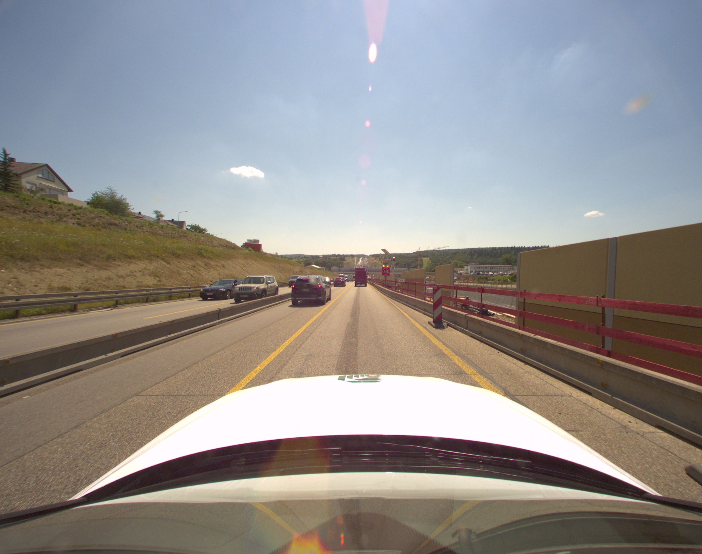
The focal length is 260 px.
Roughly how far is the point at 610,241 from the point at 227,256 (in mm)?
49862

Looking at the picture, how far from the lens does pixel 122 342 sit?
525cm

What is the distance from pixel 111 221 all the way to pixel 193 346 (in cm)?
4659

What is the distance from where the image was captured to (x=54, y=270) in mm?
16264

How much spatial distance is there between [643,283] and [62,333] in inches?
652

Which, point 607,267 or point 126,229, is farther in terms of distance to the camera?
point 126,229

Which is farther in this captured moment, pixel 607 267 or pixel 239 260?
pixel 239 260

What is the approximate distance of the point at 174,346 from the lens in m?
5.95

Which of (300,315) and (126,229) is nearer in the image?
(300,315)

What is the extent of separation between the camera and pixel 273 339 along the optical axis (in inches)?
255

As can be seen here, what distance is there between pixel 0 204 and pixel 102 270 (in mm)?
20990

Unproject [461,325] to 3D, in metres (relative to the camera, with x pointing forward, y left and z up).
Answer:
(7.29, -2.94, -1.38)

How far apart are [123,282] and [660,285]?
2876cm

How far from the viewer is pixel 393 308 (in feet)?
41.4

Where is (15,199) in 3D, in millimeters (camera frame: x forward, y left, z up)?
(29259, 37965, 8324)

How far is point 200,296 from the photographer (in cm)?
2132

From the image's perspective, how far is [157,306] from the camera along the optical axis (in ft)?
48.2

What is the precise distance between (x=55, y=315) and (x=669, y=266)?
2099cm

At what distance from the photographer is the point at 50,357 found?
13.1 feet

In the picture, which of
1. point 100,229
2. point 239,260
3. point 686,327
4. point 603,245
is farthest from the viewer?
point 239,260

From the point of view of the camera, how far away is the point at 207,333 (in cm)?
735

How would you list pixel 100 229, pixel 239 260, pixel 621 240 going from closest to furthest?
pixel 621 240, pixel 100 229, pixel 239 260

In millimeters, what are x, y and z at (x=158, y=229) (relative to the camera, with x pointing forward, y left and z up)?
(47733, 35965, 8230)
